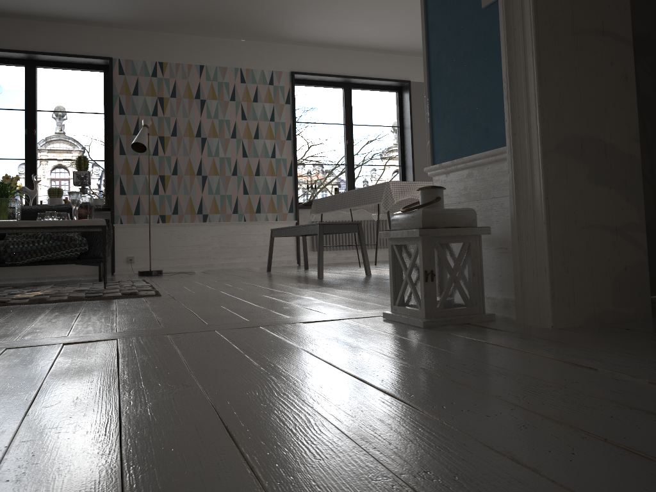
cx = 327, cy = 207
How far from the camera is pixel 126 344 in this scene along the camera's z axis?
5.67 feet

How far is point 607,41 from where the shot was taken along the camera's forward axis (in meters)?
1.91

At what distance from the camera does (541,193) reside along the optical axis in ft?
5.84

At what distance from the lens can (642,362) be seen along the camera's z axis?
48.8 inches

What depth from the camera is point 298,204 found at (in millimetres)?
7822

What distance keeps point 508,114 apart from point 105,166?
6092mm

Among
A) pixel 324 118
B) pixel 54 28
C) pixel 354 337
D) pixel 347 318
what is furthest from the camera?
pixel 324 118

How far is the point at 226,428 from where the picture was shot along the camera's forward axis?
0.92 metres

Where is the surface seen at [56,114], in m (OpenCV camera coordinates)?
(-16.79, -5.70, 34.98)

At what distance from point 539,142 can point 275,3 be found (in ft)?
17.1

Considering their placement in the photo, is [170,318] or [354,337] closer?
[354,337]

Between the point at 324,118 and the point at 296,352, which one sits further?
the point at 324,118

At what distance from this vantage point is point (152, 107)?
703 cm

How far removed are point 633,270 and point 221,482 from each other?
1648 millimetres

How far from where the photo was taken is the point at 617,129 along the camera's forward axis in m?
1.89

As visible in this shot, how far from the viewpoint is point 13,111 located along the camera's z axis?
112ft

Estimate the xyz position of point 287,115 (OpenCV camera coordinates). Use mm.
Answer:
(-541, -1237, 7652)

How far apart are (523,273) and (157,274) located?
16.1 feet

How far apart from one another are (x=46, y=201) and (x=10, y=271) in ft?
101

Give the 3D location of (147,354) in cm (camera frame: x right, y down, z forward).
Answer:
(-49, 40, 155)

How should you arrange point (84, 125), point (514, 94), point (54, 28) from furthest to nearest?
point (84, 125) > point (54, 28) > point (514, 94)

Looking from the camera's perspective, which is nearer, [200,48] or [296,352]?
[296,352]

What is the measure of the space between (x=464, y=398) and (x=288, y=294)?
233 centimetres
